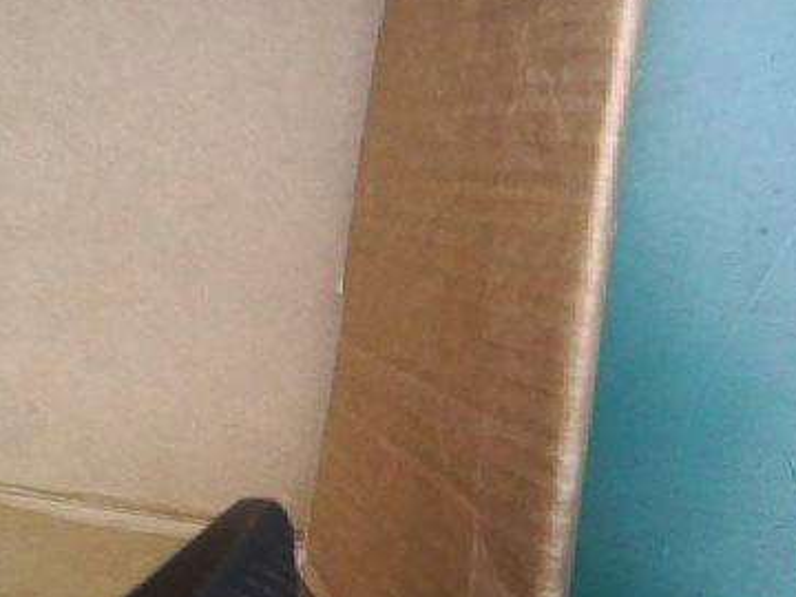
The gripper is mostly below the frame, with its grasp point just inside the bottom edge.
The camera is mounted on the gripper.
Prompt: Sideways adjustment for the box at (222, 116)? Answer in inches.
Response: My estimate is 3 inches left.

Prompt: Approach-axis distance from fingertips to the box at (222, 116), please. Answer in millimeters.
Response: 143 millimeters forward.

